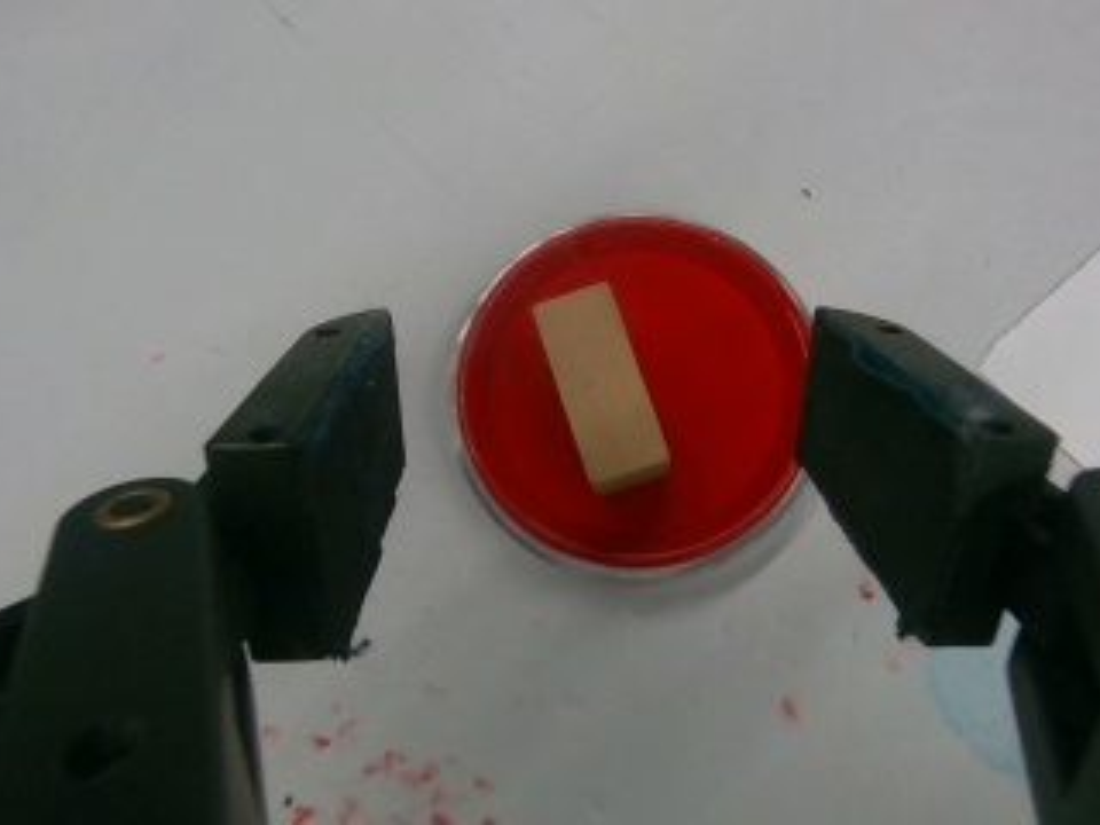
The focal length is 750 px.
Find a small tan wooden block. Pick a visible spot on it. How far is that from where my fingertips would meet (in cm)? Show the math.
Where the fingertips would meet: pixel (597, 380), depth ≈ 10.8 cm
Small tan wooden block: pixel (603, 390), depth ≈ 13.4 cm
Ahead = object depth − fingertip depth = 13.4 − 10.8 = 2.6 cm
Right of the fingertips ≈ 0.2 cm
Down from the fingertips ≈ 0.1 cm
Straight-line distance = √(ahead² + right² + down²) = √(2.6² + 0.2² + 0.1²) = 2.6 cm
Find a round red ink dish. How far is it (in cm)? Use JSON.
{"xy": [713, 345], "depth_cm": 15.8}
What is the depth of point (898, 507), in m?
0.087
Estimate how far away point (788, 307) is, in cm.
15.7
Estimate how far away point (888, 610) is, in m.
0.156
